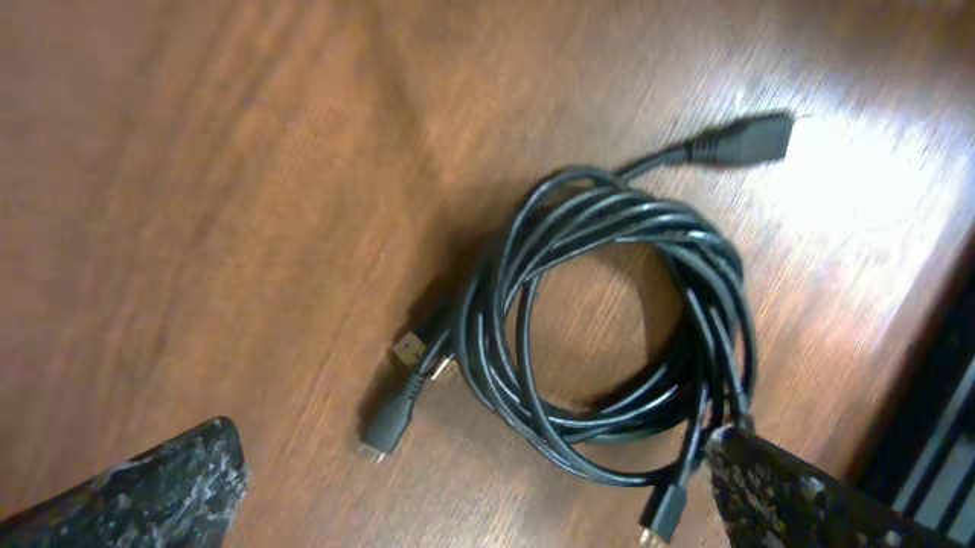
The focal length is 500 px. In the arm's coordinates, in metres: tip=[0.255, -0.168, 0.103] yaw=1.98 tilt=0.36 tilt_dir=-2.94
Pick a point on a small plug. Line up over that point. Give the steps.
Small plug: pixel (747, 143)
Spot straight below the gripper: (466, 336)
Error right in the image ≈ 0.121 m
Error up in the image ≈ 0.080 m
Image right, in the arm's axes = (cos(yaw), sin(yaw)) = (cos(1.98), sin(1.98)) = (-0.398, 0.917)
Image up, in the arm's axes = (-sin(yaw), cos(yaw)) = (-0.917, -0.398)
Move = error right × image right + error up × image up = 0.121 × (-0.398, 0.917) + 0.080 × (-0.917, -0.398) = (-0.122, 0.079) m
New position = tip + move = (0.255, -0.168) + (-0.122, 0.079) = (0.133, -0.089) m
Length of the move = √((-0.122)² + 0.079²) = 0.145 m
Lined up already (within 0.02 m)? 0.145 ≥ 0.02, so no
